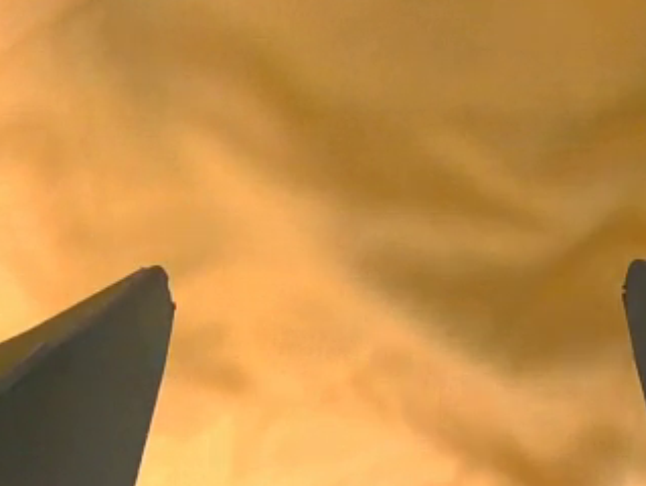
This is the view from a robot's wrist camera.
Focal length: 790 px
> How far does the surface at (440,428) lie from the point of view of this shot?
A. 0.218 meters
B. 0.359 meters
C. 0.594 meters
A.
> Tell me the distance from the viewpoint to the surface at (268,270).
A. 0.197 meters
B. 0.090 meters
C. 0.429 meters
D. 0.041 meters
A.
> Between the surface at (268,270) and the surface at (404,325), what's the distance?
A. 0.077 meters
B. 0.037 meters
C. 0.018 meters
B.
> what depth is the surface at (448,108) at
A. 0.291 meters
B. 0.532 meters
C. 0.159 meters
C.
> Can you see whether the surface at (404,325) or the surface at (140,77) is farther from the camera?
A. the surface at (404,325)
B. the surface at (140,77)
A.
> Is the surface at (598,75) less than 0.084 meters away from where the picture was taken?
A. Yes
B. No
B.
> Distance of the surface at (541,13) from camera < 0.092 meters?
A. Yes
B. No
B.
> how far apart the surface at (448,108) and the surface at (140,77)
A. 0.200 meters
B. 0.351 meters
C. 0.114 meters
D. 0.065 meters
D.
